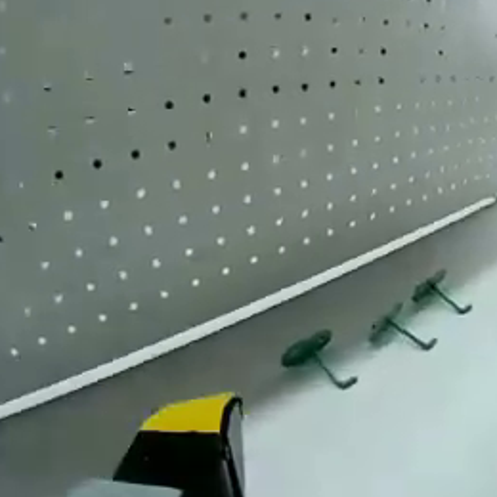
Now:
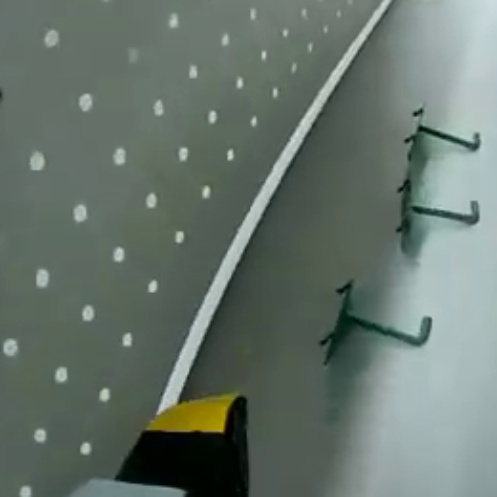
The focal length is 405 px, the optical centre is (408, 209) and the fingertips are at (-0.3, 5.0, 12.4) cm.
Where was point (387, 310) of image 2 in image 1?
[337, 364]
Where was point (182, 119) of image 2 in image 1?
[260, 213]
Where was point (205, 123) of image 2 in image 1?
[273, 223]
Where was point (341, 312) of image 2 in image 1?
[309, 348]
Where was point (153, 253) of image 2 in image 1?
[207, 266]
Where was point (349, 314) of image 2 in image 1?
[315, 352]
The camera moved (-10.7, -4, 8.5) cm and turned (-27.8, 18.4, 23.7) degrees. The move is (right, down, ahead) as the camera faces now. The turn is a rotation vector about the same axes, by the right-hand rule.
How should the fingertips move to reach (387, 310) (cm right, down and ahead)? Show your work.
In image 1: (337, 364)
Lens distortion: large, but it has little effect on this depth
With the camera's turn undone = (337, 364) rotated by (27.8, -18.4, -23.7) degrees = (235, 212)
Shift in x = 235 − 387 = -152 px
Pixels from centre = 235 − 408 = -173 px
Depth = (focal length × move right − pixels from centre × move ahead) ÷ shift = (405 × (-10.7) − (-173) × 8.5) ÷ (-152) = (-4333.5 − (-1470.5)) ÷ (-152) = -2863 ÷ (-152) = 18.8 cm
Right of the camera = (x − centre x) × depth ÷ focal length = (387 − 408) × 18.8 ÷ 405 = -1.0 cm
Down from the camera = (y − centre y) × depth ÷ focal length = (310 − 209) × 18.8 ÷ 405 = 4.7 cm
Offset = (right, down, depth) − fingertips = (-1.0, 4.7, 18.8) − (-0.3, 5.0, 12.4) = (-0.7, -0.3, 6.4) cm
Would the fingertips close on that exact spot? no
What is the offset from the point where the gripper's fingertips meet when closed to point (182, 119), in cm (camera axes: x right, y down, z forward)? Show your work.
In image 1: (260, 213)
Lens distortion: too large to triangulate
Depth ≈ 14.8 cm
Right of the camera ≈ -9.5 cm
Down from the camera ≈ -3.8 cm
Offset = (right, down, depth) − fingertips = (-9.5, -3.8, 14.8) − (-0.3, 5.0, 12.4) = (-9.2, -8.8, 2.4) cm
Would the fingertips close on that exact spot? no
